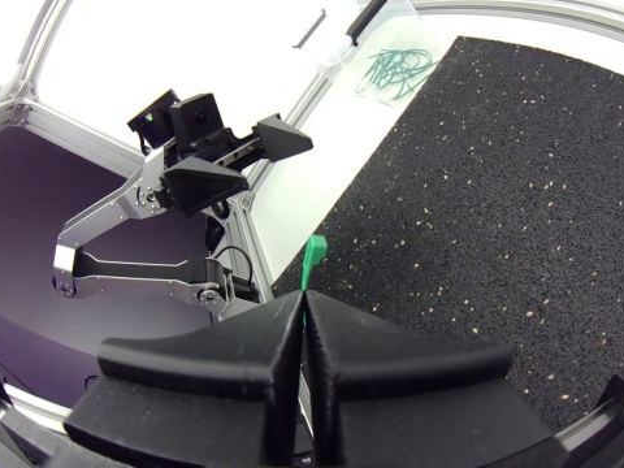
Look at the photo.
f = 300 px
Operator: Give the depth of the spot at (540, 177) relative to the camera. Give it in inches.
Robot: Depth: 9.4 in.
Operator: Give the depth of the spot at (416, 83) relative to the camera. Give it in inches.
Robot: Depth: 17.5 in.
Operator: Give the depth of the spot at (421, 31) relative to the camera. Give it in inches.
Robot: Depth: 16.4 in.
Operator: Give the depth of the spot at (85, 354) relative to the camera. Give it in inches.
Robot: Depth: 40.2 in.
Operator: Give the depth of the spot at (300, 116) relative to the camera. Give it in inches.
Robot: Depth: 29.5 in.
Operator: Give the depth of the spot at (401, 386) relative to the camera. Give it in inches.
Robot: Depth: 1.5 in.
